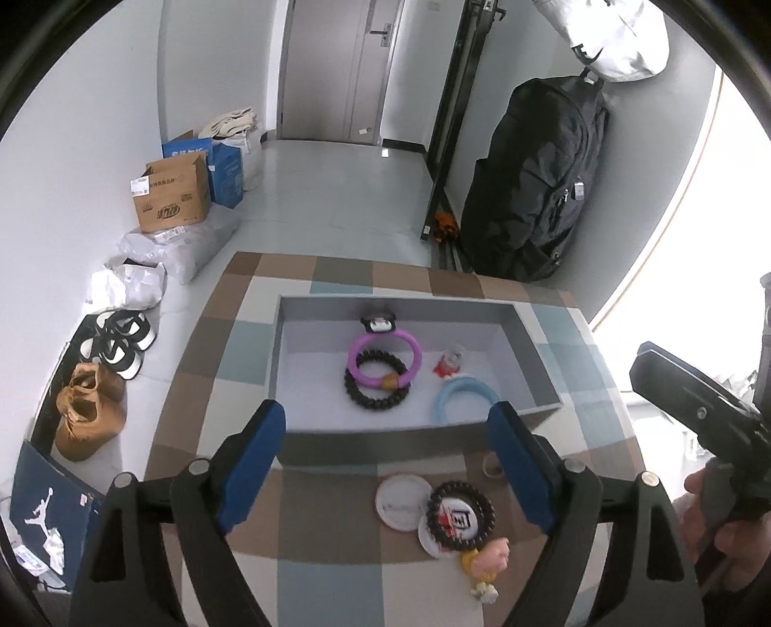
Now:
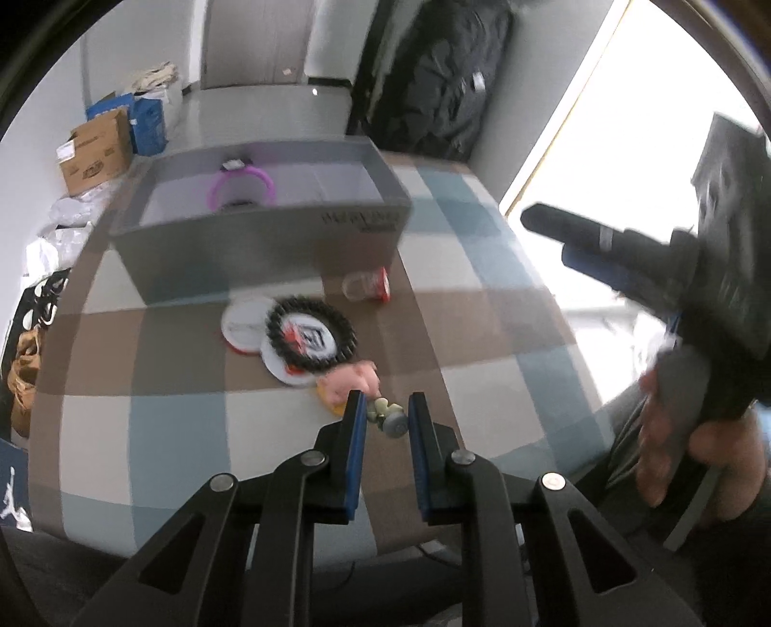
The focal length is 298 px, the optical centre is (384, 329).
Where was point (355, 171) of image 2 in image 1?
[491, 329]
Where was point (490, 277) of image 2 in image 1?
[593, 437]
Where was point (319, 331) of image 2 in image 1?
[466, 513]
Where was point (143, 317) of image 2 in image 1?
[284, 480]
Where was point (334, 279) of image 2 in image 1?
[474, 455]
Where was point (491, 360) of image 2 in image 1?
hidden
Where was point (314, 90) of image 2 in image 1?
[389, 153]
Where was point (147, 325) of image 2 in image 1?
[288, 491]
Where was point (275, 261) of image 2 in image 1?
[432, 450]
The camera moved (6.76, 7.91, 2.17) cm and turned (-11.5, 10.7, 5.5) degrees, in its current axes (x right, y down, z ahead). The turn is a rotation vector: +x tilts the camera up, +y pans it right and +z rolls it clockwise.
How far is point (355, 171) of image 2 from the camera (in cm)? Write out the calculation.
Match in image 1: (491, 329)
Lens distortion: too large to triangulate
Depth ≈ 22.7 cm
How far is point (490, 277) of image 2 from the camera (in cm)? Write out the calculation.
Match in image 1: (593, 437)
Lens distortion: too large to triangulate
Depth ≈ 24.1 cm
